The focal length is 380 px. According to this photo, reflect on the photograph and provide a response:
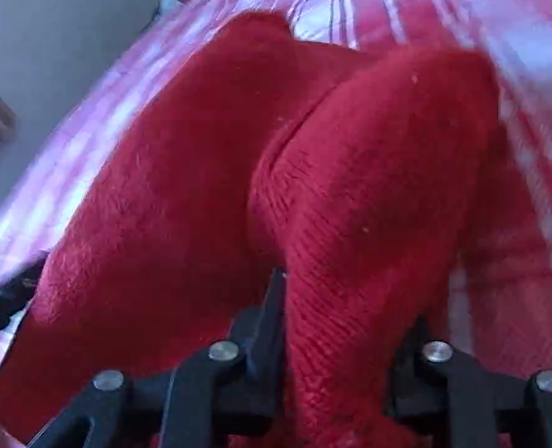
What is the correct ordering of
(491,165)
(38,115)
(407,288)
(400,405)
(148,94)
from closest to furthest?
1. (400,405)
2. (407,288)
3. (491,165)
4. (148,94)
5. (38,115)

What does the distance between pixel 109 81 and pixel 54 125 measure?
0.929 metres

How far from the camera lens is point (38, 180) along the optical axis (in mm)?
658

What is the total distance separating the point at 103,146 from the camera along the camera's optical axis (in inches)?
19.11

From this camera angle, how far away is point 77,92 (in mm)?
1637

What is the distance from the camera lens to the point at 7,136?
1.335 meters

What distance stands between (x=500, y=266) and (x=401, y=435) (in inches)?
2.90

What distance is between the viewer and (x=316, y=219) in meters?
0.095

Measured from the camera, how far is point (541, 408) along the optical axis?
0.177 feet

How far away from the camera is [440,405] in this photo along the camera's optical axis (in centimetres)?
6.5

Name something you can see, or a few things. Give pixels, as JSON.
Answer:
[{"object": "red knitted cloth", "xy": [228, 166]}]

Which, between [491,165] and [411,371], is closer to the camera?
[411,371]

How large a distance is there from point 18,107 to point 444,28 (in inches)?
70.16

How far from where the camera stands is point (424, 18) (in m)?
0.242

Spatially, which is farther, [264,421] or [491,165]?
[491,165]

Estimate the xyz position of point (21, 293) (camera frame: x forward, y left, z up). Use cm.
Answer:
(16.4, 13.5, -4.0)

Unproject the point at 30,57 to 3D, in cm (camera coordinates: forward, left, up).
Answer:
(140.0, 121.3, 73.7)
